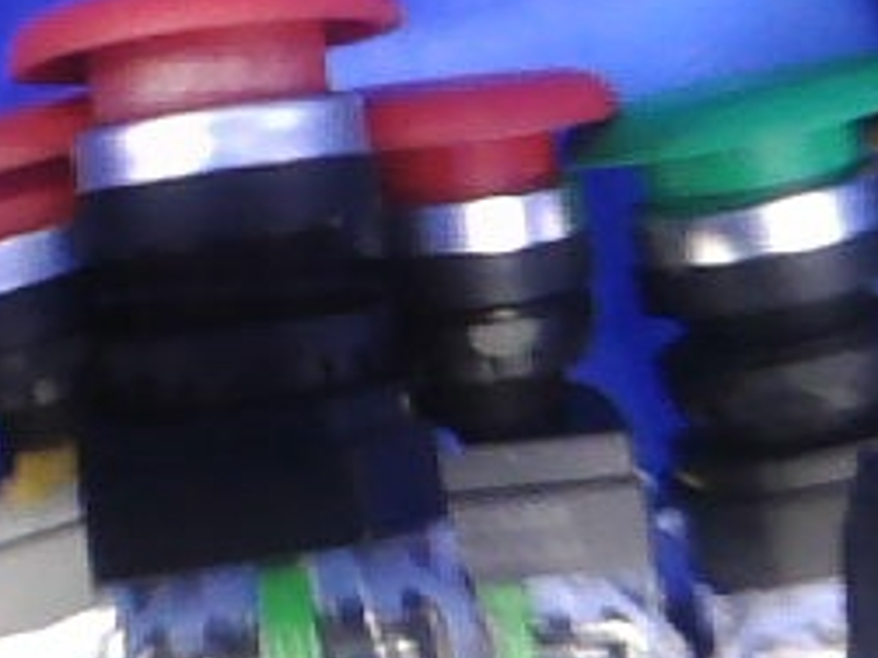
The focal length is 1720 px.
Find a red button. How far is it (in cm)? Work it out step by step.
Position in the image: (456, 138)
Endpoints: (487, 75), (501, 193)
Apparent size = sqrt((501 - 487)**2 + (193 - 75)**2) = 119 px
True size ~ 1.2 cm
Depth = focal length * true size / apparent size = 1720 * 1.2 / 119 = 17.3 cm
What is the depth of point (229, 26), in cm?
15.3
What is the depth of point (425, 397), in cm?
17.7
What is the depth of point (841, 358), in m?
0.175
